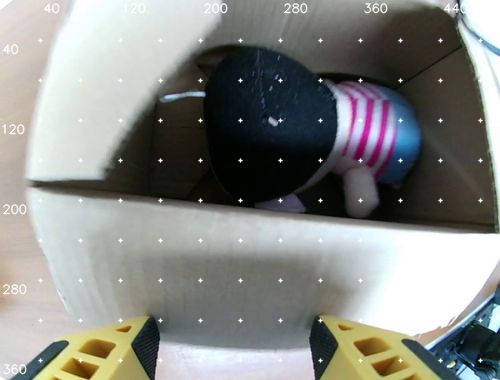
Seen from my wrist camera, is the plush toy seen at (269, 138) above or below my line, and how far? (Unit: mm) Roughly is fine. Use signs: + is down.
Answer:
-49
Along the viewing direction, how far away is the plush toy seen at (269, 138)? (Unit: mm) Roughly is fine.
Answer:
137
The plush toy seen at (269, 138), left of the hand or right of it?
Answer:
right
